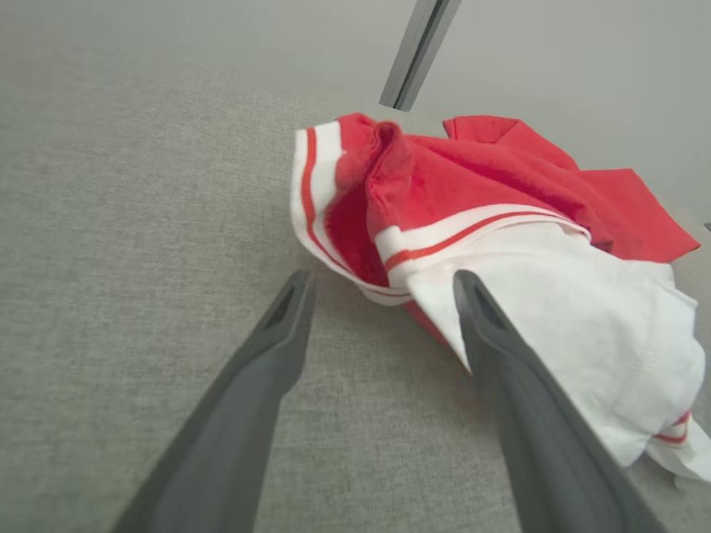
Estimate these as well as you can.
Q: Is the distance from the camera to the spot at pixel column 466, row 118 smaller than the distance from the camera to the garment at column 486, row 244?
[A] No [B] Yes
A: A
Q: Relative to the camera, is the spot at pixel column 12, row 47 nearer than the spot at pixel column 55, row 406?
[A] Yes [B] No
A: B
Q: How long would a straight line from the garment at column 486, row 244 to the spot at pixel column 466, row 118 be?
[A] 0.109 m [B] 0.034 m [C] 0.061 m [D] 0.195 m
A: D
Q: How far away from the viewer does the spot at pixel column 437, row 269 sit?
[A] 0.080 m [B] 0.025 m [C] 0.044 m [D] 0.143 m
A: D
Q: Is the spot at pixel column 444, row 387 at less than 0.1 m from the camera?
[A] No [B] Yes
A: A
Q: Report the depth value at the spot at pixel column 306, row 297.
[A] 0.096 m [B] 0.206 m
A: A
